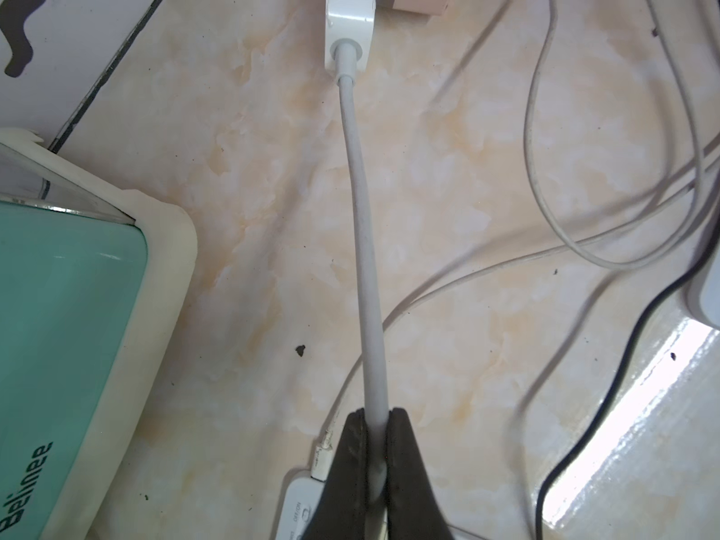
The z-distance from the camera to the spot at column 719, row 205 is 151 millimetres.
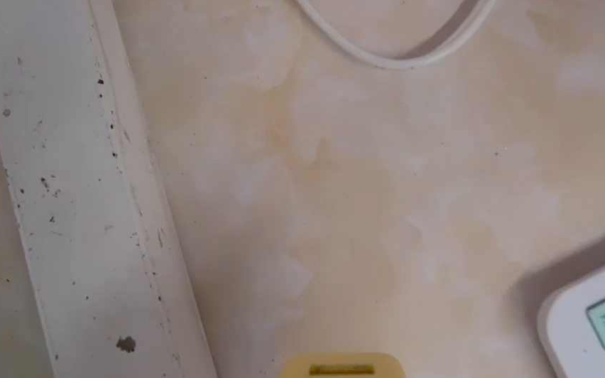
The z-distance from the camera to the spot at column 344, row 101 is 177 millimetres.
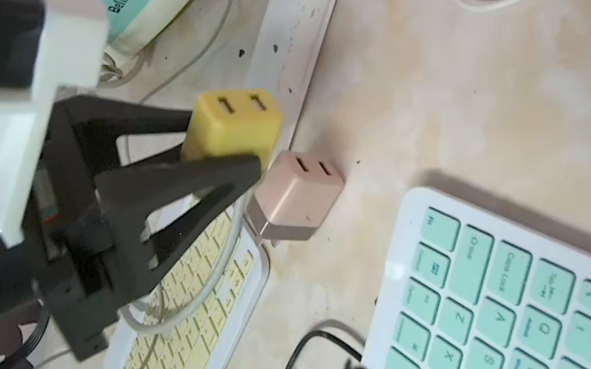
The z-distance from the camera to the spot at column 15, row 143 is 178 millimetres.
